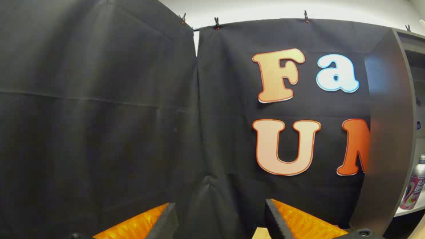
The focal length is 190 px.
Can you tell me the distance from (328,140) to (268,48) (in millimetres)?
657

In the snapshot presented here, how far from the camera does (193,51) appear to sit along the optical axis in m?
1.043

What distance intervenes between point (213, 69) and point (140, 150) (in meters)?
0.689

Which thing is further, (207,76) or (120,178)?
(207,76)

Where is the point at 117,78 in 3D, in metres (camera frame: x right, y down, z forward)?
(-0.304, -0.148, 0.511)

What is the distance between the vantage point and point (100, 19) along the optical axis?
0.411 m

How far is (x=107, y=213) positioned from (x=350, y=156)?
40.37 inches

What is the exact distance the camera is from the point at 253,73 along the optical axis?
95.7cm

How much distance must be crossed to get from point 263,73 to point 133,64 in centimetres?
66.8

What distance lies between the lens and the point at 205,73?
103.9cm

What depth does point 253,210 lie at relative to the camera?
89.9cm

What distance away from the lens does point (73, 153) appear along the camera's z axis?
1.171 ft

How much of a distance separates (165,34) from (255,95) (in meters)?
0.584

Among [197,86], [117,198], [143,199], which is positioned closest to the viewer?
[117,198]

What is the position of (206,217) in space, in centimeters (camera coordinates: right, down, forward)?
(-3.8, 59.4, 85.1)

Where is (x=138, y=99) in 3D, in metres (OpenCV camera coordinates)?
(-0.262, -0.082, 0.603)

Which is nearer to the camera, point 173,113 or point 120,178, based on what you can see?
point 120,178

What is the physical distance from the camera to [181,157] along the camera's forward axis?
2.620 ft

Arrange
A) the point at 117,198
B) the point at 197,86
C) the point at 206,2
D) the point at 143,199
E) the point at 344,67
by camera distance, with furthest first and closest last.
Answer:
1. the point at 206,2
2. the point at 197,86
3. the point at 344,67
4. the point at 143,199
5. the point at 117,198

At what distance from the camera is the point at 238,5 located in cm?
118.6

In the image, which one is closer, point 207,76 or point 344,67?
point 344,67

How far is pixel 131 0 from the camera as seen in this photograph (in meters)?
0.522

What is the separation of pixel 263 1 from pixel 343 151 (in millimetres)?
1331
